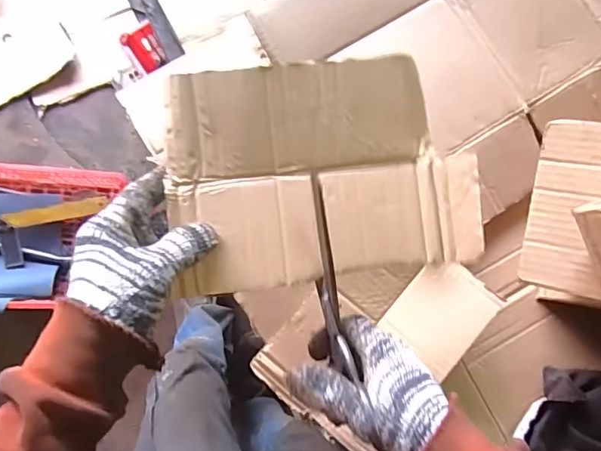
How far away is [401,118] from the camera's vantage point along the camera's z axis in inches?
16.14

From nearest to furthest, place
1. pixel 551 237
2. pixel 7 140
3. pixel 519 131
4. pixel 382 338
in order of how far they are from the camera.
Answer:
pixel 382 338
pixel 551 237
pixel 519 131
pixel 7 140

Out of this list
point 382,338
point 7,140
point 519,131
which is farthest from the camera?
point 7,140

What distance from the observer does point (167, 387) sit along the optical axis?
0.72 m

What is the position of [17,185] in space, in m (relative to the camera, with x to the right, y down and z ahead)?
(-0.684, -0.097, 1.165)

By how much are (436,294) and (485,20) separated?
0.33m

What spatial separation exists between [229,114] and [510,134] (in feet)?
1.14

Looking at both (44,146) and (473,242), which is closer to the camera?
(473,242)

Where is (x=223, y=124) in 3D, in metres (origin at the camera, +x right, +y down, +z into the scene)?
(-0.064, -0.083, 0.395)

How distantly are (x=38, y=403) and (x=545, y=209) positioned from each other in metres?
0.45

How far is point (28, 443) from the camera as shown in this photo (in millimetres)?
282

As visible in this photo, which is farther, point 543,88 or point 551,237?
point 543,88

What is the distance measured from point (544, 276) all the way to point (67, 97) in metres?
1.17

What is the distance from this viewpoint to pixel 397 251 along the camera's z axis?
412 millimetres

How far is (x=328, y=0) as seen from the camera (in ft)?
1.82

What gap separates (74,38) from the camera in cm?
119.3

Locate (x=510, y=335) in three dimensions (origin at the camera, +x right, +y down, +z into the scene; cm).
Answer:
(24.2, 12.6, 56.0)

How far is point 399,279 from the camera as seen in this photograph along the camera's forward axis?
21.19 inches

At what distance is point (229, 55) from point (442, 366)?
0.42 metres

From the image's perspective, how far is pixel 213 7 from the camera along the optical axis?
568 millimetres

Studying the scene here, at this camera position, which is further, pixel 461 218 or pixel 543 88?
pixel 543 88

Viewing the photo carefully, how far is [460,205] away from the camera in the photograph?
0.40 m

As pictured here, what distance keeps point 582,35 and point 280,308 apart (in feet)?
1.58
